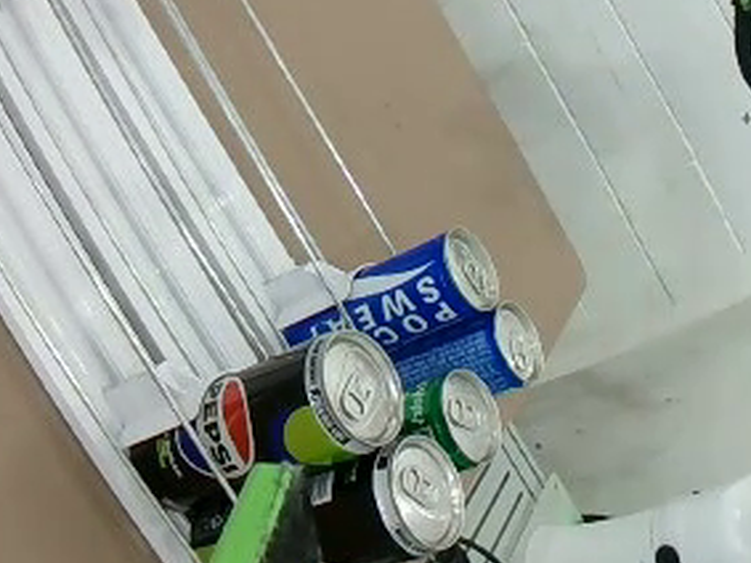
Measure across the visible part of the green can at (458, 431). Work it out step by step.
Physical size: about 4.8 cm
Edges: (433, 381), (476, 466)
Size in pixels = sqrt((476 - 433)^2 + (466 - 381)^2) = 95 px
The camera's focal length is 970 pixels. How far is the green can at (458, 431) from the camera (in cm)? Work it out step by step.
Distance from the camera = focal length * physical size / size in pixels = 970 * 4.8 / 95 = 49.0 cm
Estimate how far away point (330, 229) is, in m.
0.70
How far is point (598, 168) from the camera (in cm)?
194.9
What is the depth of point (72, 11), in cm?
55.8
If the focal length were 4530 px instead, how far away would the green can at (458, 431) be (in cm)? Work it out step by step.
Distance from the camera = focal length * physical size / size in pixels = 4530 * 4.8 / 95 = 228.9 cm
